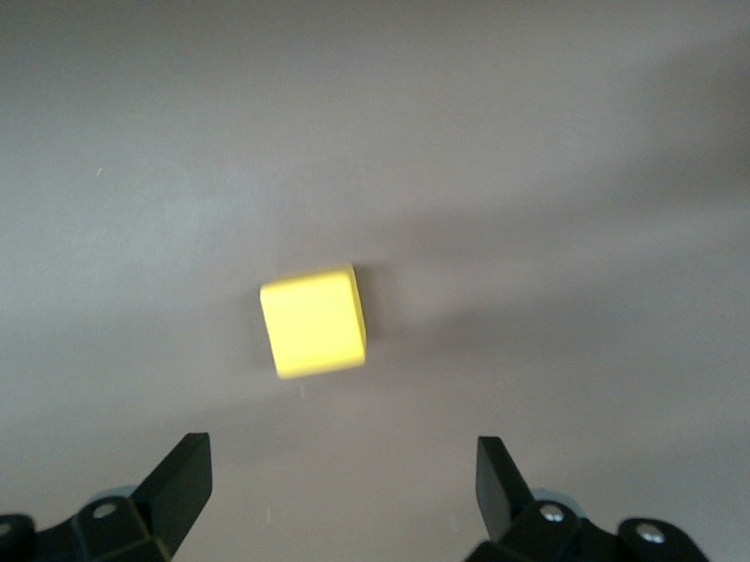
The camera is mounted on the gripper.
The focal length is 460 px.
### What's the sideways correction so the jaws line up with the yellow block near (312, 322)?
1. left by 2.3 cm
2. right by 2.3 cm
1

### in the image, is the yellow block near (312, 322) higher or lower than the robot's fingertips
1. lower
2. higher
2

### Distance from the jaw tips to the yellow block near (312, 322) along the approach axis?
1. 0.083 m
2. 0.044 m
1

